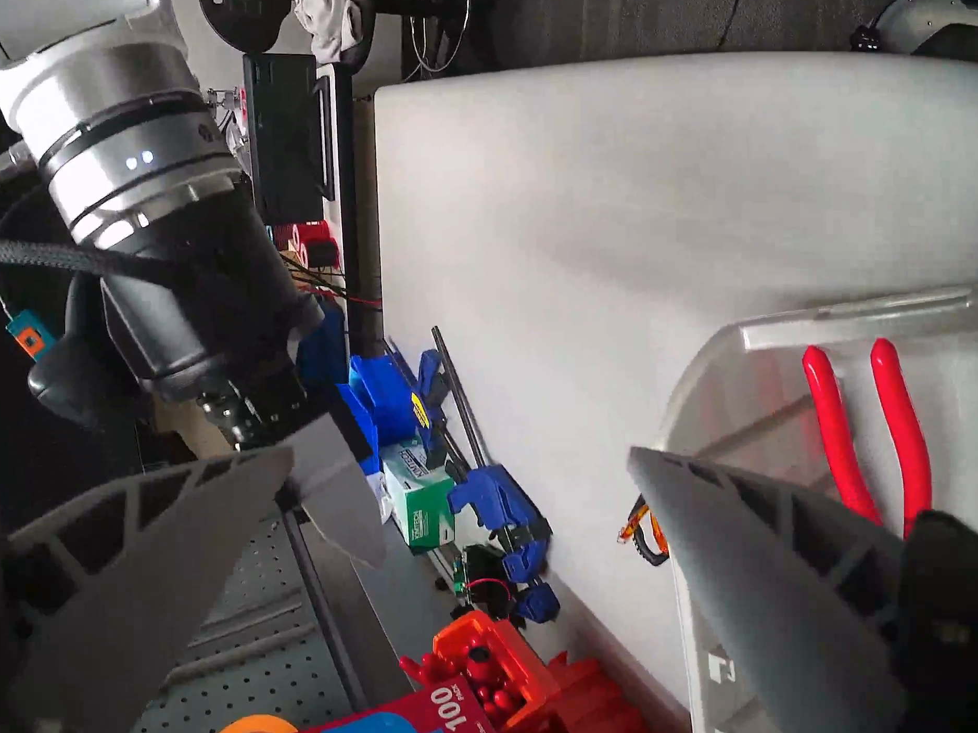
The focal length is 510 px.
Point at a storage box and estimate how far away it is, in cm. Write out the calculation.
Location: (419, 491)
Edges: (405, 441), (438, 546)
Span in pixels = √((438 − 405)² + (546 − 441)²) = 110 px
Physical span ≈ 16.0 cm
Depth = focal length × physical span ÷ span in pixels = 510 × 16.0 ÷ 110 = 74.2 cm
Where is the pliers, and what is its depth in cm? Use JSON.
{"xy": [896, 404], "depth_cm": 18.6}
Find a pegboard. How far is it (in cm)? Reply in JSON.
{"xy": [294, 684], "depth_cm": 53.4}
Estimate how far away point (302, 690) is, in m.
0.529
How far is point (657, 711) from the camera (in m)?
0.403
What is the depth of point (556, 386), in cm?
46.7
